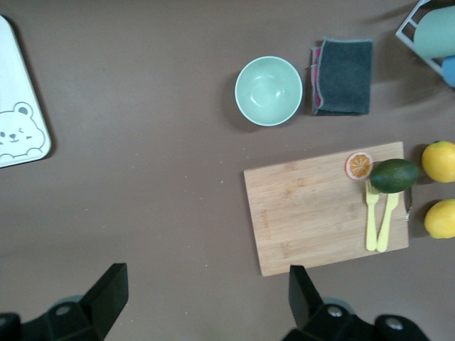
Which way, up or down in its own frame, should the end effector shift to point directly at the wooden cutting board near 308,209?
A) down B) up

A) down

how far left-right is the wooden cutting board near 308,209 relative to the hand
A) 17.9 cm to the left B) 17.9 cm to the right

B) 17.9 cm to the right

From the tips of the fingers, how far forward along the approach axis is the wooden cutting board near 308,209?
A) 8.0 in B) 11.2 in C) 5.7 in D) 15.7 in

D) 15.7 in

